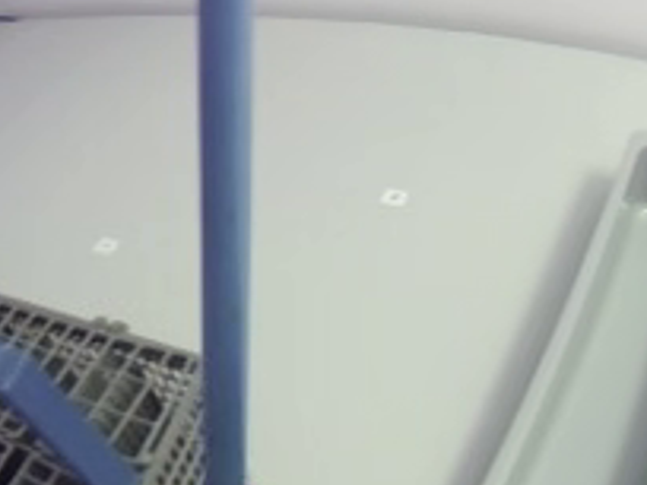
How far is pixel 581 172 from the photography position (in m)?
0.55

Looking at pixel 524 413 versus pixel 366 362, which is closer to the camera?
pixel 524 413

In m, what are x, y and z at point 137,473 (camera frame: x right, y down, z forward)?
(-0.075, 0.095, 0.278)

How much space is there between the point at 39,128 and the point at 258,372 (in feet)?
1.41

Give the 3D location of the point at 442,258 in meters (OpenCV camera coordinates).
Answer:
(0.084, 0.010, 0.505)

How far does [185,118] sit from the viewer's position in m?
0.69

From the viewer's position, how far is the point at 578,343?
411mm

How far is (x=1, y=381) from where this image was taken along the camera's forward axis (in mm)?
214

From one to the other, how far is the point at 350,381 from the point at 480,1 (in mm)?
449

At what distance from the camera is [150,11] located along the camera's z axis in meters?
0.89

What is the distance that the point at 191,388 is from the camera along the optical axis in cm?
31.0

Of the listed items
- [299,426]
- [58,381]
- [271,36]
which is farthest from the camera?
[271,36]

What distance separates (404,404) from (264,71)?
416 mm

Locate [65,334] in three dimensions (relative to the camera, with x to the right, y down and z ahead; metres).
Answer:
(-0.129, 0.045, 0.344)

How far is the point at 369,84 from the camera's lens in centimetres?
67.3

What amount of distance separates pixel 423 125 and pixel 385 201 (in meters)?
0.10

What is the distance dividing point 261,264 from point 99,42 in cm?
47.9

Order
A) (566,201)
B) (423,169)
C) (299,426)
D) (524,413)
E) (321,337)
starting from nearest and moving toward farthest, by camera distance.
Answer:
(524,413) → (299,426) → (321,337) → (566,201) → (423,169)

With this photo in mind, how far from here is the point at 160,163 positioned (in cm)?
63.8

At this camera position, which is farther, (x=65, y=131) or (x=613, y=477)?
(x=65, y=131)

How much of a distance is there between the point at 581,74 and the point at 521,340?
317 millimetres

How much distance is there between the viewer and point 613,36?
2.175 ft
